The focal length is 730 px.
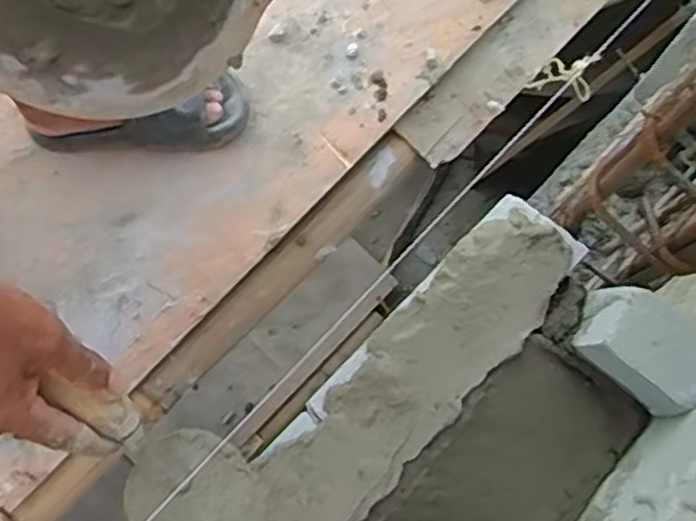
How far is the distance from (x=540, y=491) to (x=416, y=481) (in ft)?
0.277

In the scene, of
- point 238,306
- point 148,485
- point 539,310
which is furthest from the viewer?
point 238,306

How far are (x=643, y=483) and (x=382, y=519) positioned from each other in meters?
0.172

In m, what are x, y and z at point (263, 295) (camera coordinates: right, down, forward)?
(-0.102, 0.042, 0.880)

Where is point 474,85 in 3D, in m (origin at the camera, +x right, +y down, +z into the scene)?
(0.162, -0.224, 0.937)

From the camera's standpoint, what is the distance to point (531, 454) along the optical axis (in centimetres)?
51.1

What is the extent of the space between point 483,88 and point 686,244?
1.651ft

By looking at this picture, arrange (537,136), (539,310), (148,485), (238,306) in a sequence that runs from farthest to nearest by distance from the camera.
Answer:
(537,136) → (238,306) → (539,310) → (148,485)

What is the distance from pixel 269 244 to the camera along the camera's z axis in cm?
85.4

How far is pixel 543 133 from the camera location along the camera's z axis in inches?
102.20

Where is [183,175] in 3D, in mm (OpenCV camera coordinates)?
(-199, -103, 888)

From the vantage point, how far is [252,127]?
889 mm

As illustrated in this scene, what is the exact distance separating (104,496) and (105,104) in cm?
207.7

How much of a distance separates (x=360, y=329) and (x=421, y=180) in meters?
0.576

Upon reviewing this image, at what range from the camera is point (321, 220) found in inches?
34.66

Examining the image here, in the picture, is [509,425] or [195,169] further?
[195,169]

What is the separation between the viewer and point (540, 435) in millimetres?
514

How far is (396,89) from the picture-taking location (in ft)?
2.962

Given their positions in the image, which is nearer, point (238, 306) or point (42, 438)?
point (42, 438)

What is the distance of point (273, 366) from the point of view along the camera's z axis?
2.571 metres

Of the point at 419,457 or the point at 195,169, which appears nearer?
the point at 419,457

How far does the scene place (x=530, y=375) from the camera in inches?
20.67

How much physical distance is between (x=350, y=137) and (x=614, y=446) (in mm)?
507
